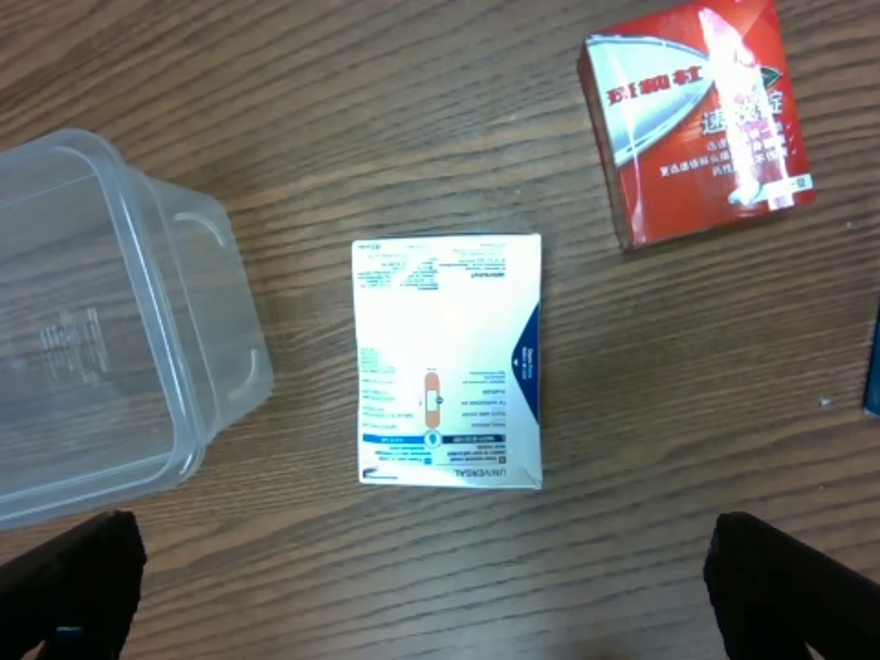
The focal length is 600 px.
With respect to the fingers, the red box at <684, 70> is located on the right.
Only counting the approach direction, the container at <48, 330> is forward of the fingertip plane by 23 cm.
Along the tool axis, the red box sits beyond the tool tip by 18 cm.
Relative to the jaws, the side-to-side position of the container at <48, 330> is 21 cm left.
Seen from the hand camera, aiming at the red box calls for a shift up.
